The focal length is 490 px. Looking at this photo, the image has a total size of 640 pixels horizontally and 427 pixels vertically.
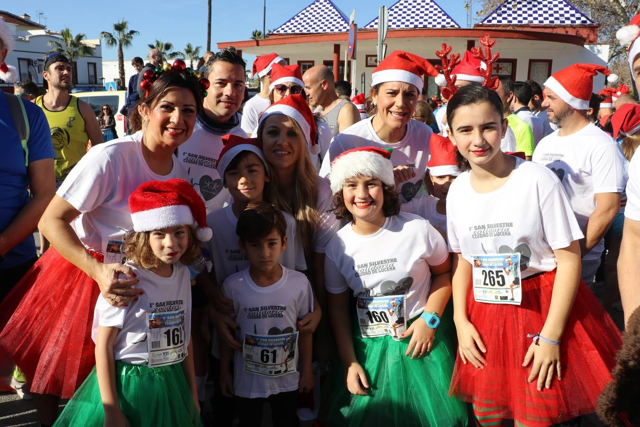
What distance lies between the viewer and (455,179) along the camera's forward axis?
10.4 ft

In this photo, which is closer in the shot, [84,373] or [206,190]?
[84,373]

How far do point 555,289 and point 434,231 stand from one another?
0.74 meters

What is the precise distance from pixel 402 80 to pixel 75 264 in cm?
262

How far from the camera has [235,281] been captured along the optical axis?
9.51ft

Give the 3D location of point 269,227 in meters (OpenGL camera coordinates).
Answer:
(-0.29, -0.08, -2.80)

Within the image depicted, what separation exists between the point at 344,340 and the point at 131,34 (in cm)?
5626

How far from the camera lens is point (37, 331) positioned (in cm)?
259

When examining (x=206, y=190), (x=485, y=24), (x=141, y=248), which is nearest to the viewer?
(x=141, y=248)

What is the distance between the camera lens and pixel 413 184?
3.76m

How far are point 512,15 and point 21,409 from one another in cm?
2061

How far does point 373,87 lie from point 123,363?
2.88m

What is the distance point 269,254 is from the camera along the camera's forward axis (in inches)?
111

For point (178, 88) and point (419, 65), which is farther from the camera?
point (419, 65)

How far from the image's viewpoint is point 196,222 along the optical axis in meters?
2.61

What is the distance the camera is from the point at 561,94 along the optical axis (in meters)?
3.79

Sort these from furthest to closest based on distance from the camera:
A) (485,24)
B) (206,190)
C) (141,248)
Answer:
(485,24)
(206,190)
(141,248)

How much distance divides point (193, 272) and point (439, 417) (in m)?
1.56

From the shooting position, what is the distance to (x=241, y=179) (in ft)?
10.2

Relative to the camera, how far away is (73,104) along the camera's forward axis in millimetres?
5750

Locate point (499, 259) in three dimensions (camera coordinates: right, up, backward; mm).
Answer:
(930, -237, -2559)

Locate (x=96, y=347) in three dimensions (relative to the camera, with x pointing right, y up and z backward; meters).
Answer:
(-1.05, -0.63, -2.33)

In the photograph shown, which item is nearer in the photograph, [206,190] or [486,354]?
[486,354]
